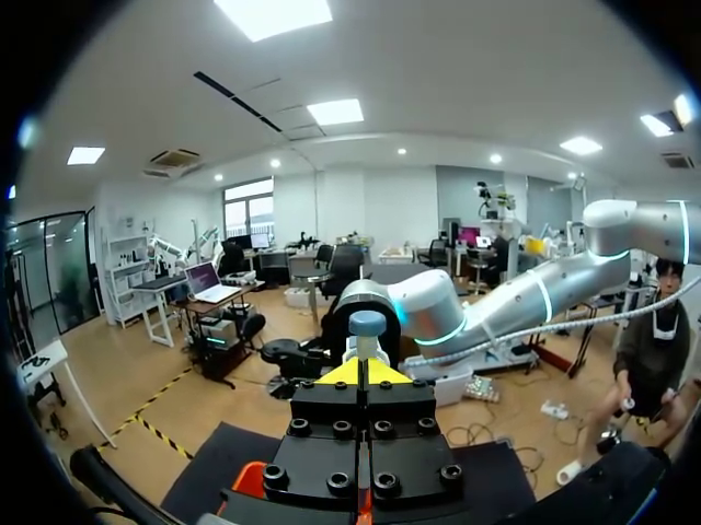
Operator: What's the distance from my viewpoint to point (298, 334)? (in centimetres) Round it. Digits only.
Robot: 255
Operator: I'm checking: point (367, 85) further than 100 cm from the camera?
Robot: Yes
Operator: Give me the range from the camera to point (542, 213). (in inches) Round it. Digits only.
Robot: 168
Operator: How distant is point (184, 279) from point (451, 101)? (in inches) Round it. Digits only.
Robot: 150
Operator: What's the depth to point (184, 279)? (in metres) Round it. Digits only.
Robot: 2.30
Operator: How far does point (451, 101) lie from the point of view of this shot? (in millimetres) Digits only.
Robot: 1920
